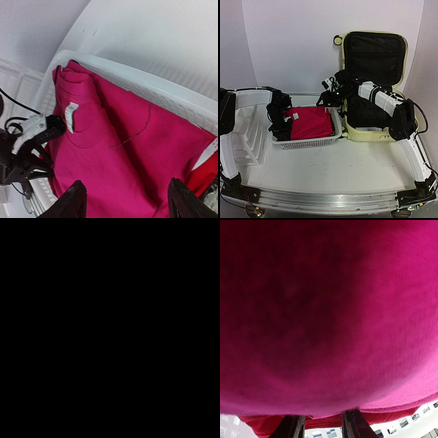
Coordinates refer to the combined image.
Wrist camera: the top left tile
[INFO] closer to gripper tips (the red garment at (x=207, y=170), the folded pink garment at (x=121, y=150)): The folded pink garment
